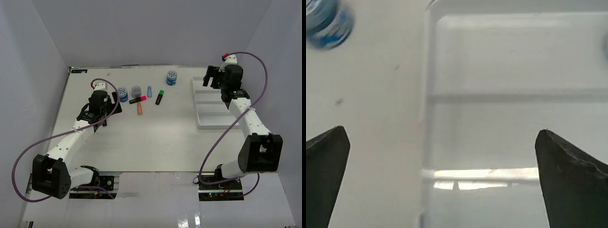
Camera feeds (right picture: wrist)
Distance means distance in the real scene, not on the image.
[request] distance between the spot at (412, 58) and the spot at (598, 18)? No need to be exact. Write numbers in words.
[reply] Eight inches
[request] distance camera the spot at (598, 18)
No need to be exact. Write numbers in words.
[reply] Fifteen inches
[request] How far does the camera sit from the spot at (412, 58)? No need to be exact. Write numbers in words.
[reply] Sixteen inches
